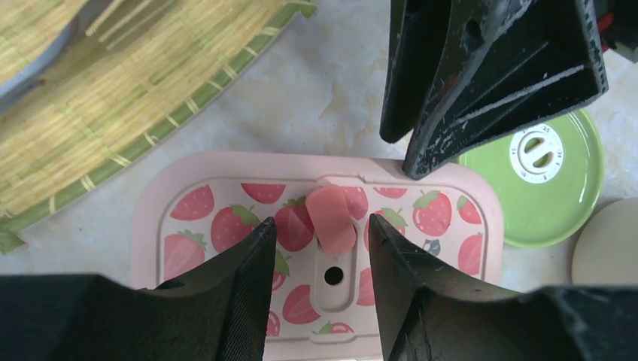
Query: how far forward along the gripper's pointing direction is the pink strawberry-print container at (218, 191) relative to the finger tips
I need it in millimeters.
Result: about 11 millimetres
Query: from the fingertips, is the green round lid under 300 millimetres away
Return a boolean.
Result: true
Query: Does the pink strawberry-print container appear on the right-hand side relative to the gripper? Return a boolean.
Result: false
